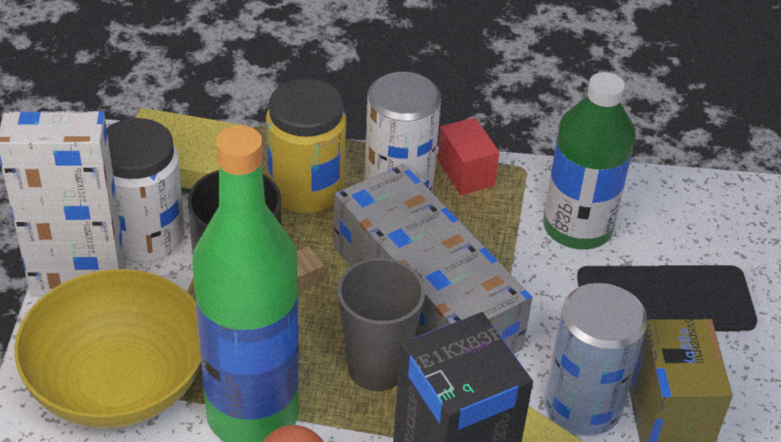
Is the can at [594, 358] located more distant from the camera compared to the phone at [682, 292]? Answer yes or no.
Answer: no
For this image, determine the depth of the jar at [306, 144].
Answer: 1212 millimeters
How far from the camera would you say the cup at [379, 301] is?
Answer: 1137 millimeters
What's the length of the vector from the phone at [682, 292] to the jar at [306, 144]?
Answer: 362 millimeters
How far into the scene is the point at [413, 307], counting from the camera?
Answer: 1113 millimeters
Find out if the point at [45, 222] is farther than 2800 millimeters from the camera
Answer yes or no.
Answer: no
What's the z-distance of the point at [342, 184] from the camera?
Answer: 1281 millimeters
Can you estimate how far the can at [594, 358] is from the cup at [379, 301]?
Answer: 193 millimeters
